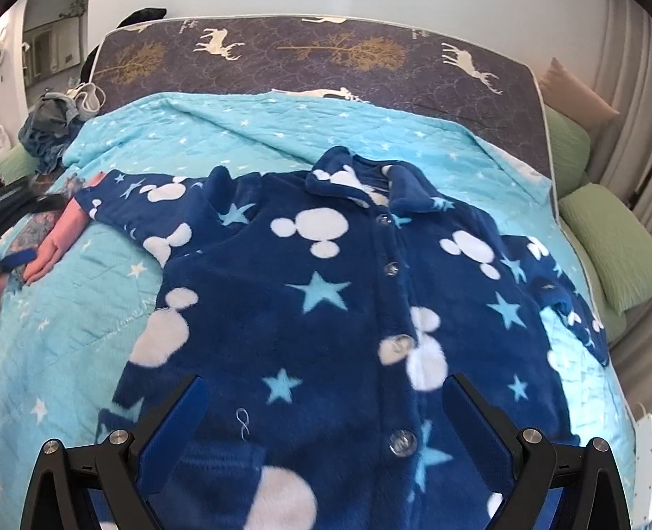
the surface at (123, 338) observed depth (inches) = 8
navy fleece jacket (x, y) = (347, 330)
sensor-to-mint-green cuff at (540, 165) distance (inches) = not found
